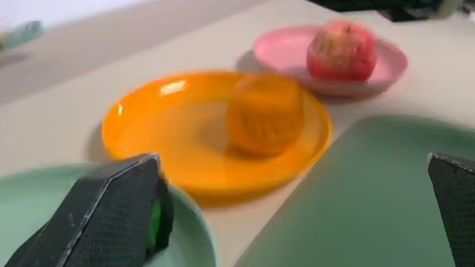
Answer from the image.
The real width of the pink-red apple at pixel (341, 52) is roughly 3.0 inches.
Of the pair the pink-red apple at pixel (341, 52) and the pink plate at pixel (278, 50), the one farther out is the pink plate.
